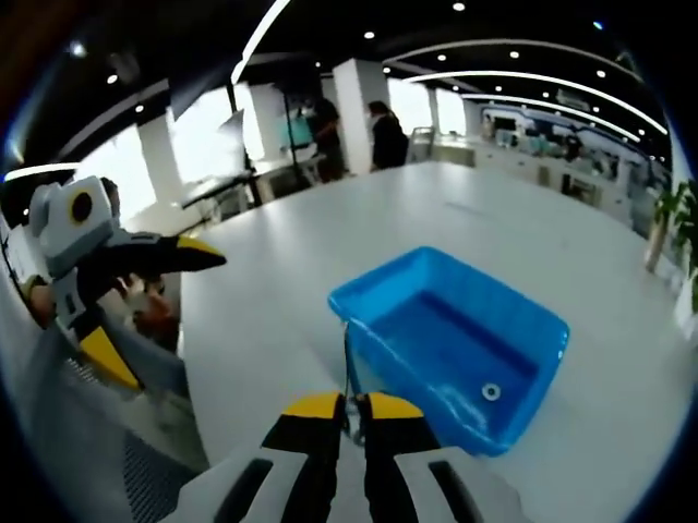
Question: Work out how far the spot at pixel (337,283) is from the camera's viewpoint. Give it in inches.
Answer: 11.6 in

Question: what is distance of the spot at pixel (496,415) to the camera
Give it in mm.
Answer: 128 mm

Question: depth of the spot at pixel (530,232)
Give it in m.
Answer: 0.353 m

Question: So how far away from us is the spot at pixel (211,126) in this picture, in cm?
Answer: 264.2 cm

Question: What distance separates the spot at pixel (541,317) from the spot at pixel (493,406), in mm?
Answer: 82 mm

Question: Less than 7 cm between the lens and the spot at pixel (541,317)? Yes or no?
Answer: no

